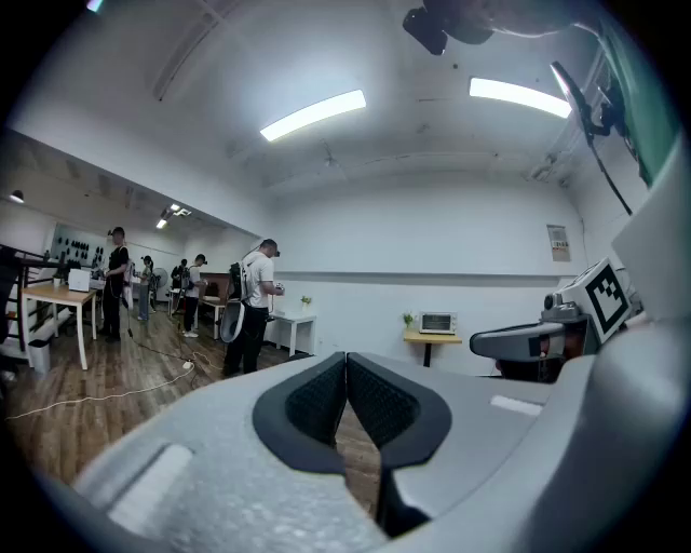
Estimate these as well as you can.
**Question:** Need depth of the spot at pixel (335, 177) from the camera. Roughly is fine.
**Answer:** 271 cm

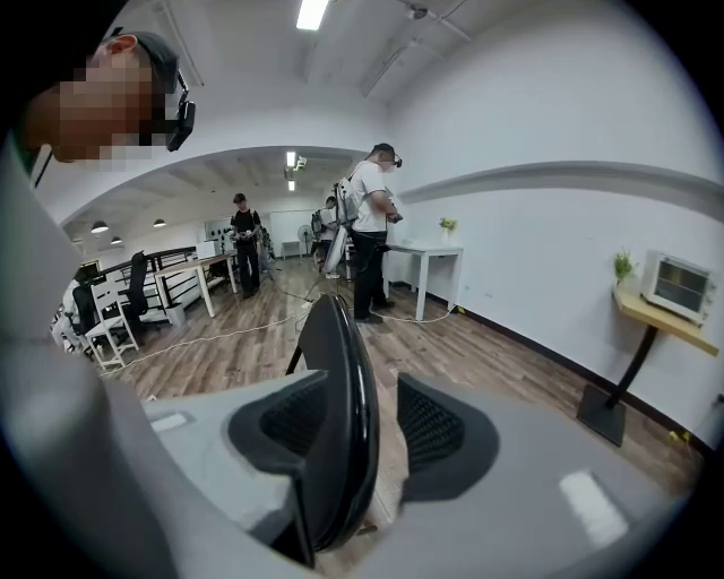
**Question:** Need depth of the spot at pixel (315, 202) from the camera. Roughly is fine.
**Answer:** 599 cm

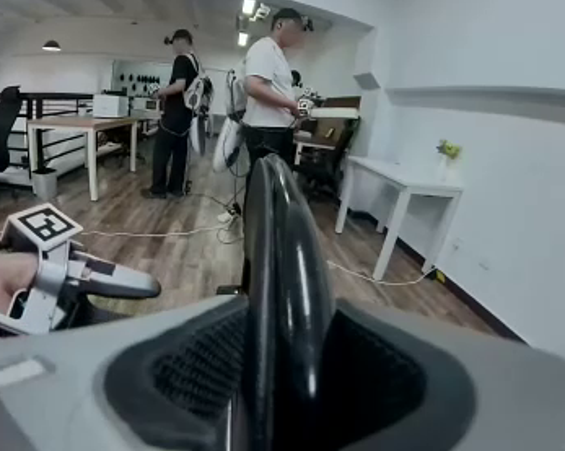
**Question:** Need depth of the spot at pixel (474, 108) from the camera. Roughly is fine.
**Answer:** 140 cm

